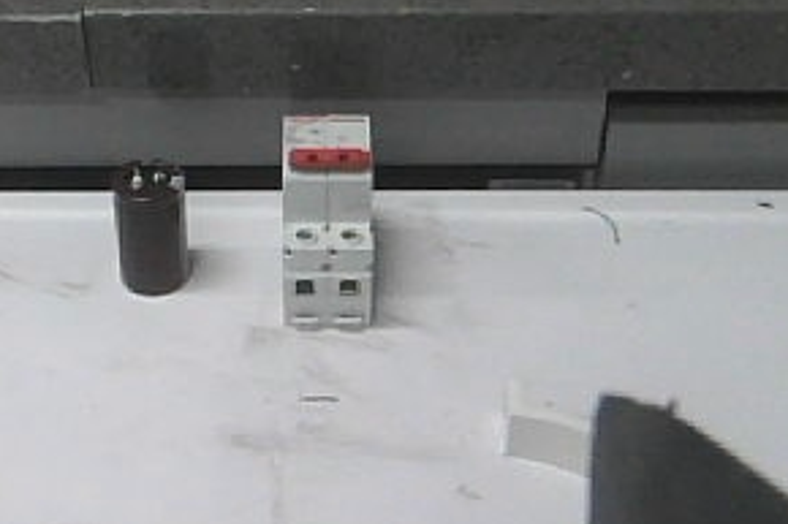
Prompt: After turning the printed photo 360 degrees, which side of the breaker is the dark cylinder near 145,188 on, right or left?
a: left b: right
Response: a: left

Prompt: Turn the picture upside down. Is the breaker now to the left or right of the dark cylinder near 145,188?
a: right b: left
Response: b: left

